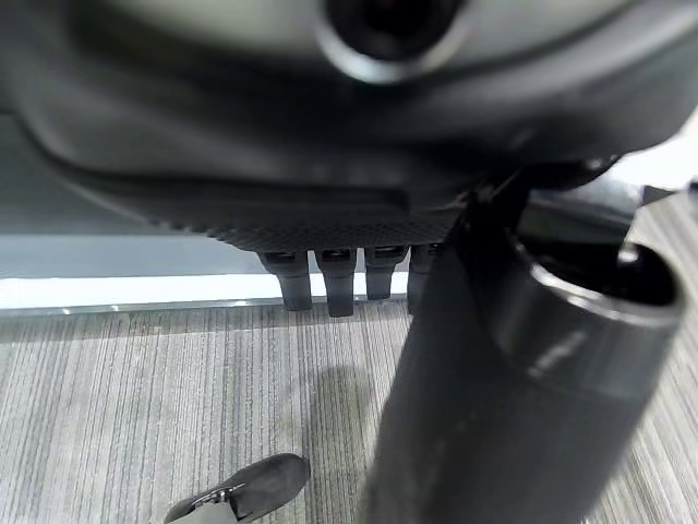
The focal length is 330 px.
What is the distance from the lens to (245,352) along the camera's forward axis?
0.513 metres

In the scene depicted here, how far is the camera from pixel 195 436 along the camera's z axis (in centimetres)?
45.9

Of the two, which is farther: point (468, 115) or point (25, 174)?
point (25, 174)

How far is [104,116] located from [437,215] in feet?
0.204

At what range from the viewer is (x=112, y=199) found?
60 millimetres

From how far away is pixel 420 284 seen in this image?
0.133m

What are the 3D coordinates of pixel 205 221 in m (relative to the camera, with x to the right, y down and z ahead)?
(-0.032, -0.011, 0.067)

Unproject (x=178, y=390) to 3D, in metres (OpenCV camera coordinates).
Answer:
(-0.269, 0.166, 0.477)

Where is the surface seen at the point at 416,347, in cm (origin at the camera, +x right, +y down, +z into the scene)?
(1.2, 1.8, 8.0)

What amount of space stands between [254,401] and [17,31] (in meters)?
0.512

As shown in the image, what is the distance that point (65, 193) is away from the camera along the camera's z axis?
136 mm

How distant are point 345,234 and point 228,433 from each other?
1.598 feet

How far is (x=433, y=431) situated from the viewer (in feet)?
0.243

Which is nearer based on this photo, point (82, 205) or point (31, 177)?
point (31, 177)

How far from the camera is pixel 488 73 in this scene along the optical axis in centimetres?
4.5

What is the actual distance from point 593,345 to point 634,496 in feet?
2.307

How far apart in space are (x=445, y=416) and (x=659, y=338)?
0.040 meters

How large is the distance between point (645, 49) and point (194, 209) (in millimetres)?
74

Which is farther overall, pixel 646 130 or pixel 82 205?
pixel 82 205

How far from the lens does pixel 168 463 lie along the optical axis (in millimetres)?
442

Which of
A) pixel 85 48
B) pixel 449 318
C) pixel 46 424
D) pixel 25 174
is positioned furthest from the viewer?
pixel 46 424

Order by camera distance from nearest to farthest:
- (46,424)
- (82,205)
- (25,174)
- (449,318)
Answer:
(449,318) → (25,174) → (82,205) → (46,424)

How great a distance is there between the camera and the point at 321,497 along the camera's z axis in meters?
0.462
